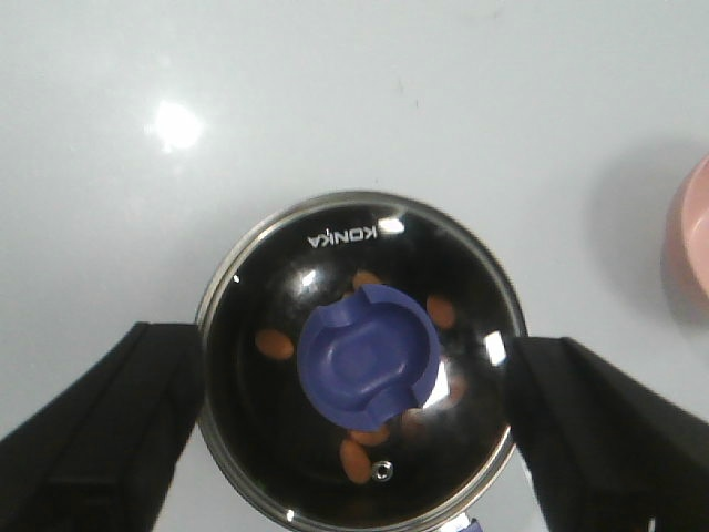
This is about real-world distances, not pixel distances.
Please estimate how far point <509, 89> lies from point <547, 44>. 4.8 centimetres
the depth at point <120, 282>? 36.8 centimetres
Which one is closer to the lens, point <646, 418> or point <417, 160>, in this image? Point <646, 418>
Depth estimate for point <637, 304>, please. 37.5 centimetres
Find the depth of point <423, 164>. 39.2 centimetres
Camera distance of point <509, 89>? 40.5 centimetres
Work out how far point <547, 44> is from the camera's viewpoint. 41.3 centimetres
